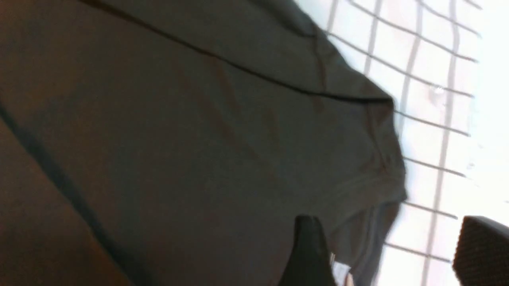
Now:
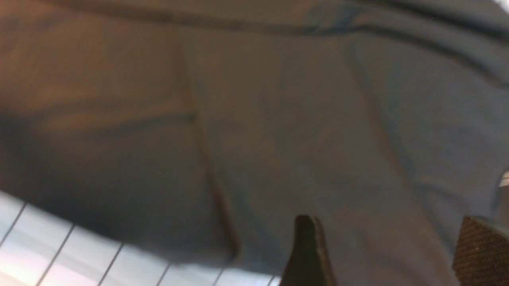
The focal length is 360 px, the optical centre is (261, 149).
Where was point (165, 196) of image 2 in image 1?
out of view
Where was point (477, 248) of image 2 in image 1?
on the gripper
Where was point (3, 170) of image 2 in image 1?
out of view
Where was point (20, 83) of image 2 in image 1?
out of view
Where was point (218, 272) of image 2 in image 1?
out of view
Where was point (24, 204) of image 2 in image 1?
out of view
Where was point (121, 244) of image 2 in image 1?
out of view
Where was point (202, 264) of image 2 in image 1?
out of view
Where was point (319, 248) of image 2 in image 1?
on the gripper
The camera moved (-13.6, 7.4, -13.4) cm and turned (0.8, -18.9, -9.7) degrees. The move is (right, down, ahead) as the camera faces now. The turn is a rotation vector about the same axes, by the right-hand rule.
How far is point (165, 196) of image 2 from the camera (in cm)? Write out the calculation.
Same point in image 1: out of view, so can't triangulate
Depth: about 35.2 cm
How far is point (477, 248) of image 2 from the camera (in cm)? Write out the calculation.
Same point in image 1: it moves with the camera, so can't triangulate
Depth: about 9.9 cm
